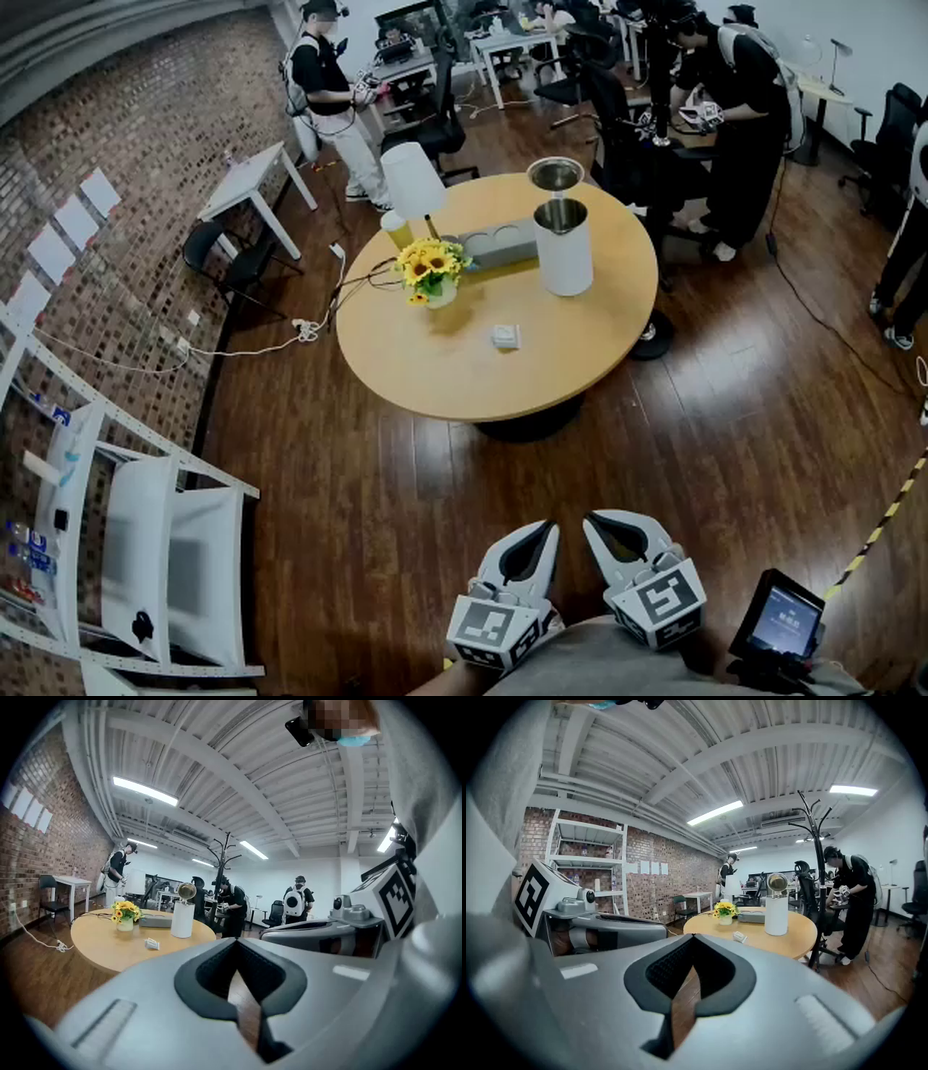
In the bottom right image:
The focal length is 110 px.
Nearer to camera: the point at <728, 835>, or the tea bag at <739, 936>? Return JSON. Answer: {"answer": "tea bag at <739, 936>"}
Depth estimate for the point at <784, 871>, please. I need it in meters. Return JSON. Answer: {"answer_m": 3.94}
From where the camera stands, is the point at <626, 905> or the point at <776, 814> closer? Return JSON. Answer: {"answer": "point at <626, 905>"}
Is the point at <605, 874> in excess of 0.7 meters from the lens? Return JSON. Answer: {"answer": true}
